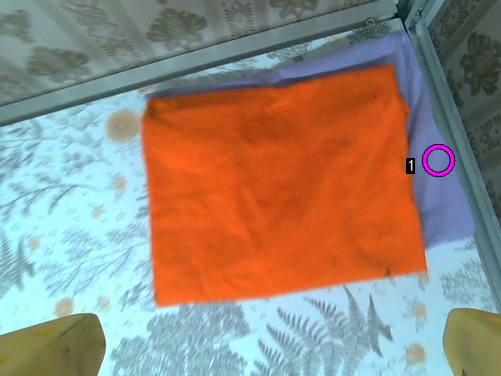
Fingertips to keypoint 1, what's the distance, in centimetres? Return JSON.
{"answer_cm": 30.6}
